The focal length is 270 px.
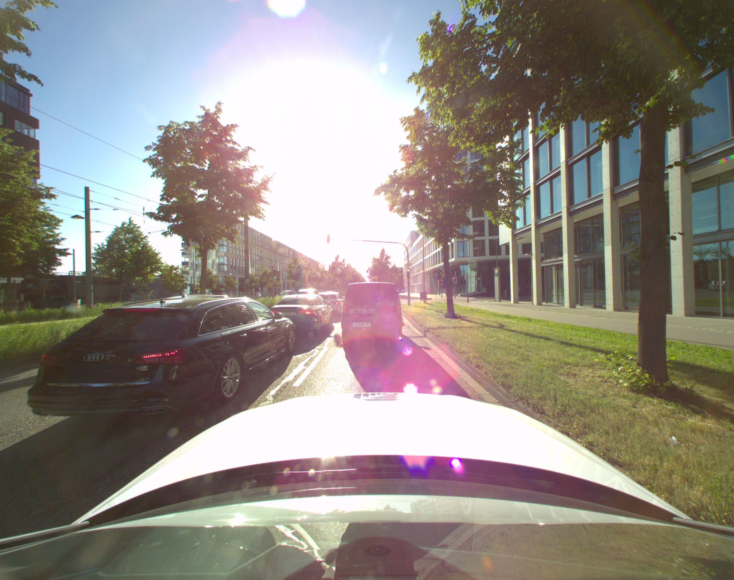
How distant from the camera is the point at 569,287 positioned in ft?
67.1

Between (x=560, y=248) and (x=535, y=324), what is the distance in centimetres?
1797

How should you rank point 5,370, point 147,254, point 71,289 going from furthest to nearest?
1. point 71,289
2. point 147,254
3. point 5,370

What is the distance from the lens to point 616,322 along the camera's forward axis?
11845 mm

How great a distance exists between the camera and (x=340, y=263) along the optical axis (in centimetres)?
6814

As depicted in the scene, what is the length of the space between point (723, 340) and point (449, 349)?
26.0 ft

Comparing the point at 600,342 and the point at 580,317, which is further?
the point at 580,317

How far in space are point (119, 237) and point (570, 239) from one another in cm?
4788

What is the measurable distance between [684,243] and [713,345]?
30.6ft

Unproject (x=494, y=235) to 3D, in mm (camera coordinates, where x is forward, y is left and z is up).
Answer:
(47678, -21320, 9076)

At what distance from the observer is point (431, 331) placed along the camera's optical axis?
9.17 m

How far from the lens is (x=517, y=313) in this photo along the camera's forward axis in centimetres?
1766

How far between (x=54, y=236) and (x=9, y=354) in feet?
98.0

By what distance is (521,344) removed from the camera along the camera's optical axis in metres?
6.75

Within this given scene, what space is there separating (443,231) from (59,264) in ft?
122

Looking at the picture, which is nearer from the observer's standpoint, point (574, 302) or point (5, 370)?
point (5, 370)

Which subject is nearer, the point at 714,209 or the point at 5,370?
the point at 5,370

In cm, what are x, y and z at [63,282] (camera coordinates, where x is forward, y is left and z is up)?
(2984, 3356, 59)

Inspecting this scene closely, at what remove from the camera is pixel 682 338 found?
804 cm

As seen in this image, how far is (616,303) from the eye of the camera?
54.5 ft

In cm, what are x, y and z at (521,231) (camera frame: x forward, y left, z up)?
(2722, -1483, 556)

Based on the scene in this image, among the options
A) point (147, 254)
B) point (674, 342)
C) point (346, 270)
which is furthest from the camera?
point (346, 270)

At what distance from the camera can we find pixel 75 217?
19.1 m
